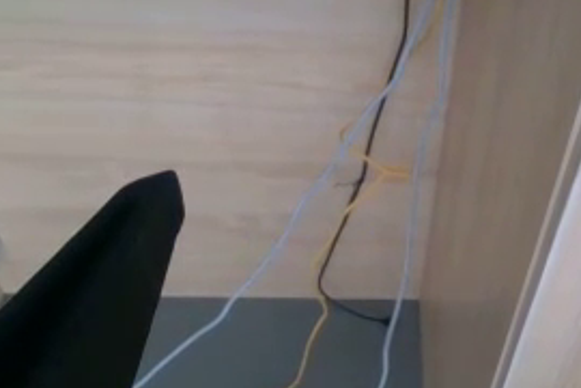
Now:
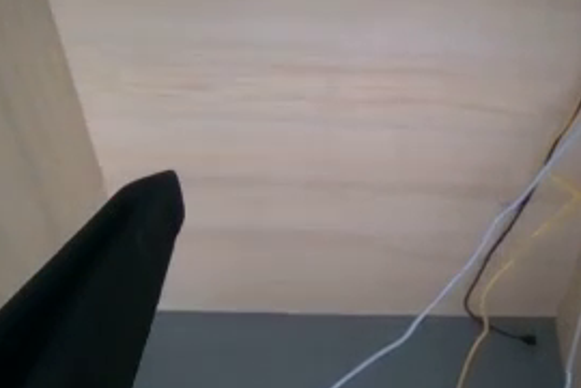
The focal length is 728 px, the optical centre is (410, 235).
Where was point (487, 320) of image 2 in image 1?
[347, 303]
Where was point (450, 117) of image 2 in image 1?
[265, 95]
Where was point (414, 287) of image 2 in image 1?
[269, 269]
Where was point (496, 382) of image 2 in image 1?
[346, 365]
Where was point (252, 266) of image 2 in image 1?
hidden
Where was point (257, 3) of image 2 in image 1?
out of view
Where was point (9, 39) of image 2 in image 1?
out of view
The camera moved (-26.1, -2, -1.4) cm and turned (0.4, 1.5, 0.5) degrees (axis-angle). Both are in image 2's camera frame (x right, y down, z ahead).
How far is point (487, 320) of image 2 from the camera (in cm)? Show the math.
Match in image 1: (347, 303)
Lens distortion: small
With the camera's turn undone = (347, 303) rotated by (-0.4, -1.5, -0.5) degrees = (328, 309)
Disparity in x = 328 − 487 = -159 px
Pixels from centre = 328 − 410 = -82 px
Depth = (focal length × move right − pixels from centre × move ahead) / disparity = (728 × (-26.1) − (-82) × (-1.4)) / (-159) = (-19000.8 − 114.8) / (-159) = -19115.6 / (-159) = 120.2 cm
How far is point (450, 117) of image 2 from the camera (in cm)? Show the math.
Match in image 1: (265, 95)
Lens distortion: small
With the camera's turn undone = (265, 95) rotated by (-0.4, -1.5, -0.5) degrees = (244, 101)
Disparity in x = 244 − 450 = -206 px
Pixels from centre = 244 − 410 = -166 px
Depth = (focal length × move right − pixels from centre × move ahead) / disparity = (728 × (-26.1) − (-166) × (-1.4)) / (-206) = (-19000.8 − 232.4) / (-206) = -19233.2 / (-206) = 93.4 cm
